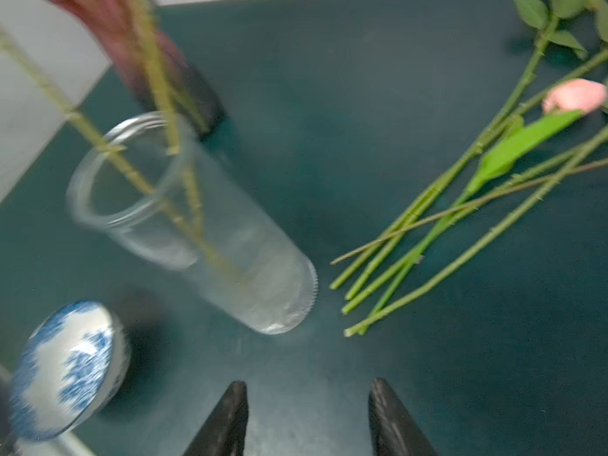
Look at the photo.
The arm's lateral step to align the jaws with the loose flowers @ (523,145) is 22.4 cm to the right.
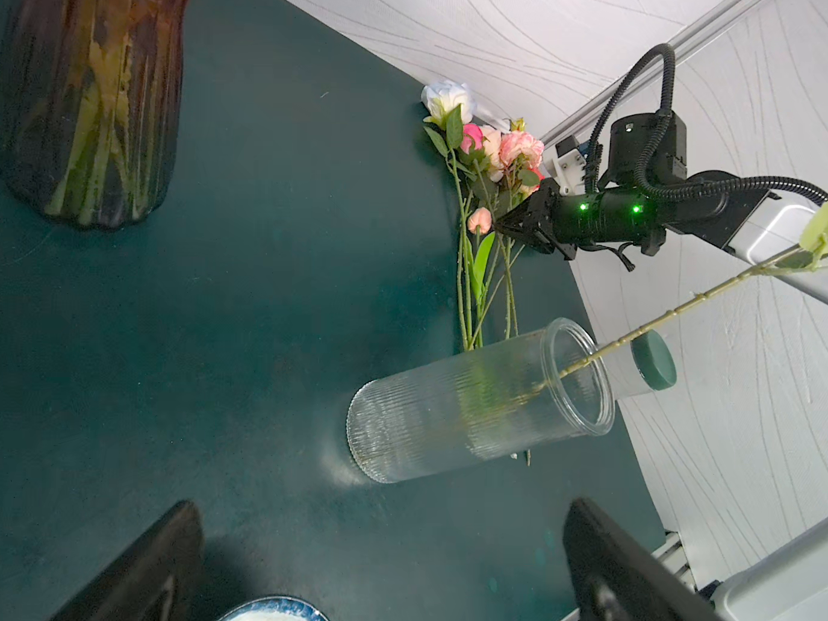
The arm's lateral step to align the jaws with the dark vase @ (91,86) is 15.2 cm to the left.
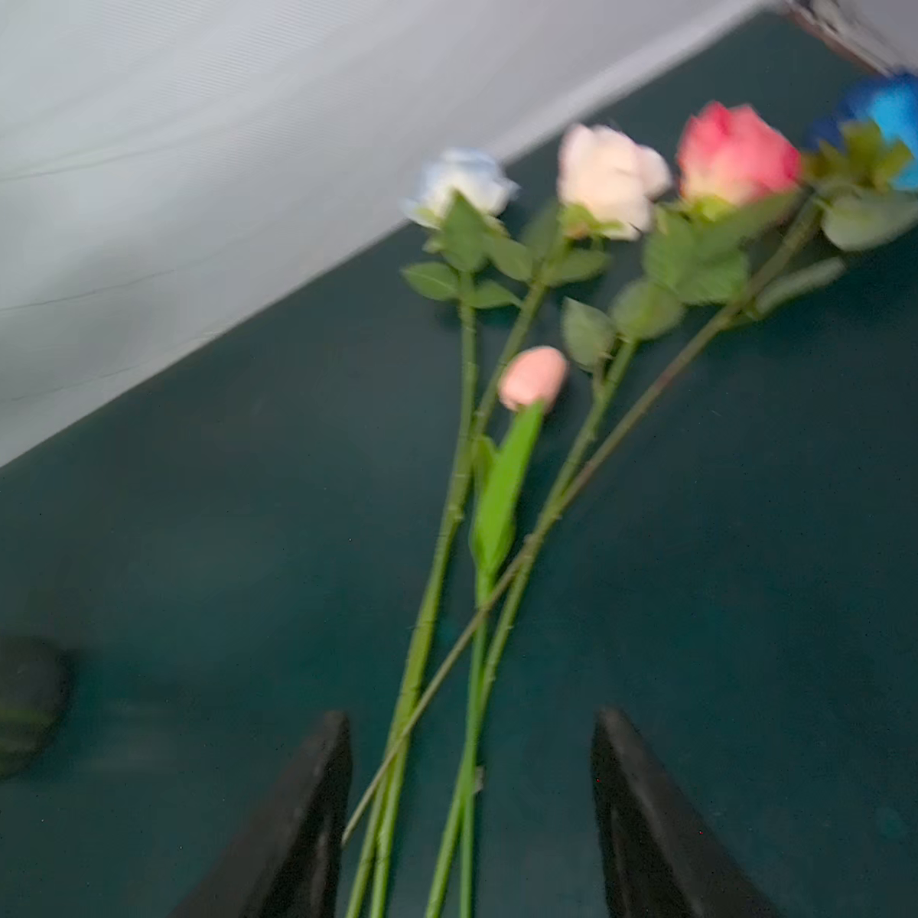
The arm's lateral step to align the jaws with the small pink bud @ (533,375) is 4.8 cm to the right.
